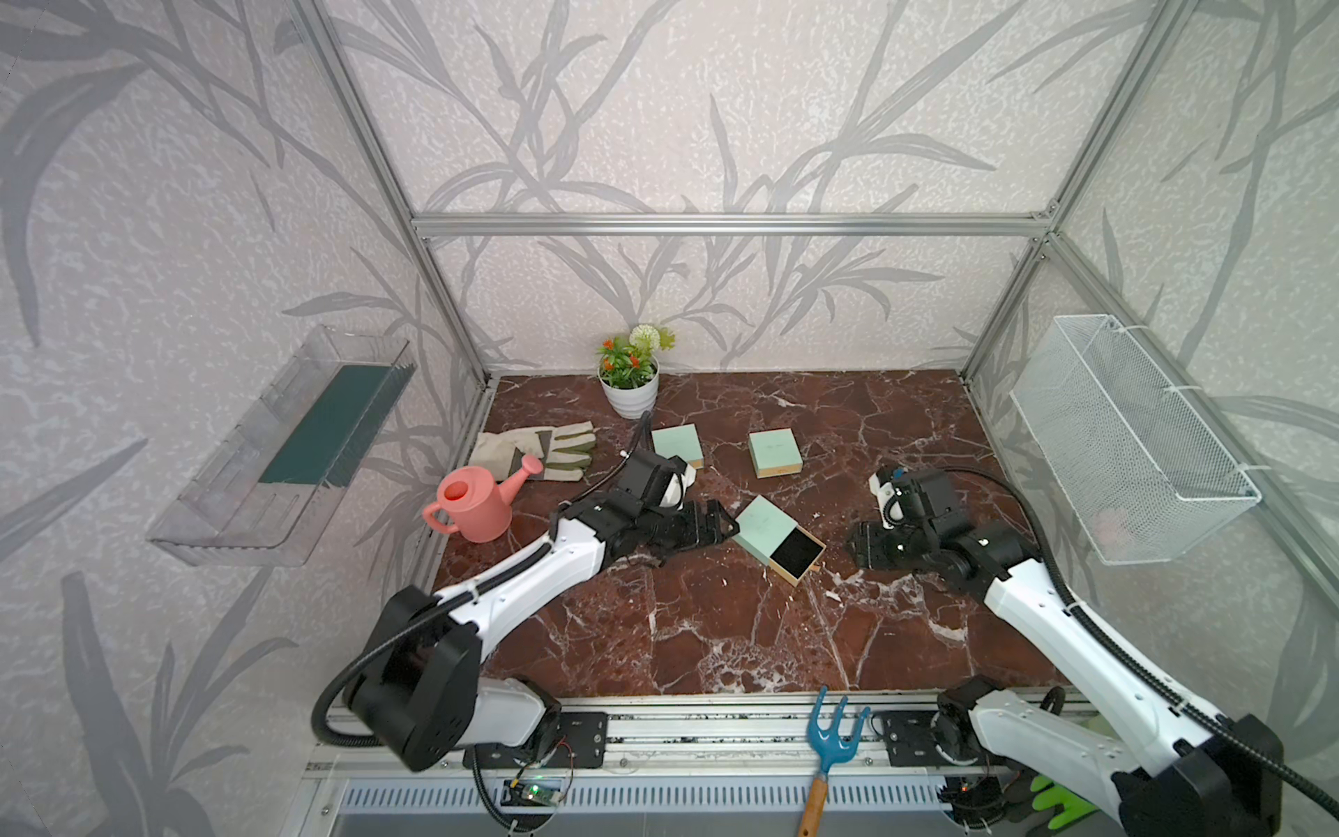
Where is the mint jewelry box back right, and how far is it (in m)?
(775, 453), 1.055 m
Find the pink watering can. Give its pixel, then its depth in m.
(471, 503), 0.879 m
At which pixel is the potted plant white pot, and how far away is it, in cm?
(639, 402), 110.0 cm
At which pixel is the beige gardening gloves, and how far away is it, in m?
(564, 451), 1.084 m
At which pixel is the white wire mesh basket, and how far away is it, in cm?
(1148, 473), 63.4 cm
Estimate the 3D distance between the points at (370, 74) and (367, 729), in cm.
89.5
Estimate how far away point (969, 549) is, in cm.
54.7
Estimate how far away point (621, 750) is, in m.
0.746
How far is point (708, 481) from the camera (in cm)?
104.0
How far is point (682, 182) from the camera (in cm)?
92.4
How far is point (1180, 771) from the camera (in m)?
0.380
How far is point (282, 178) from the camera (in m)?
0.695
